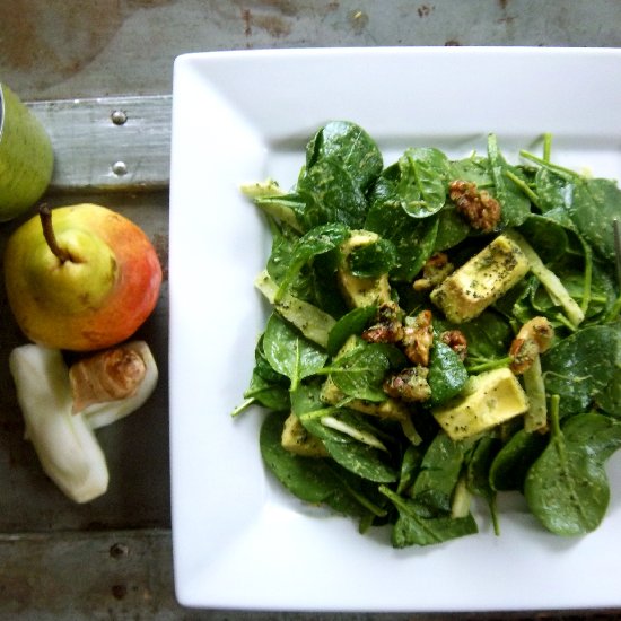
Could you tell me how long the candied walnut @ x=419, y=339 is in the real world, in m? -> 0.024 metres
From the image, estimate how long the baby spinach leaf @ x=308, y=472 really is. (in m) -> 0.062 metres
What width must the gripper clear to close on the candied walnut @ x=419, y=339, in m? -> 0.013 metres
Planning a pinch grasp: is the yellow pear with red blush @ x=80, y=277 narrower than the 0.2 metres finger gap? (yes/no) -> Yes
